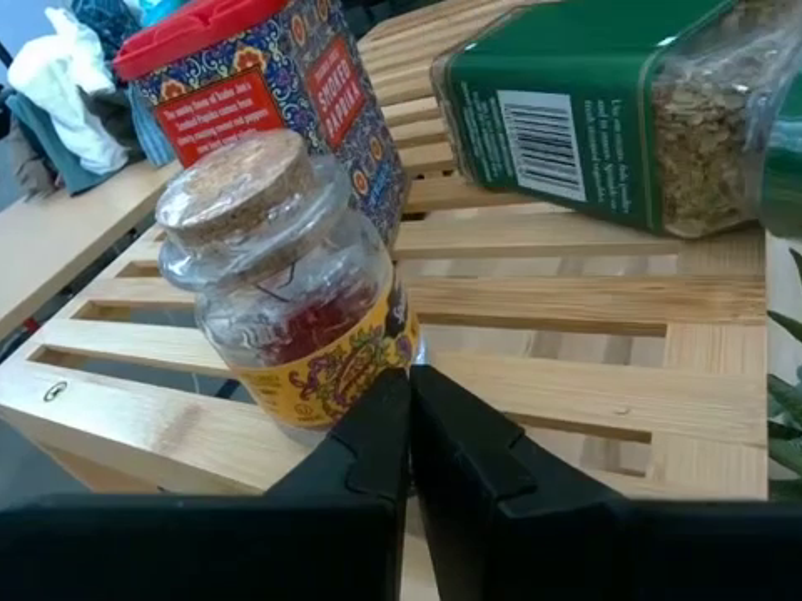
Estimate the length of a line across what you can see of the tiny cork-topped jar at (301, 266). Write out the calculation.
Real size ≈ 3.8 cm
Edge pixels: (206, 333), (368, 221)
Apparent size = √((368 - 206)² + (333 - 221)²) = 197 px
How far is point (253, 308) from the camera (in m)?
0.098
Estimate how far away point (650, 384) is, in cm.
10.3
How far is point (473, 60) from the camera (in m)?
0.150
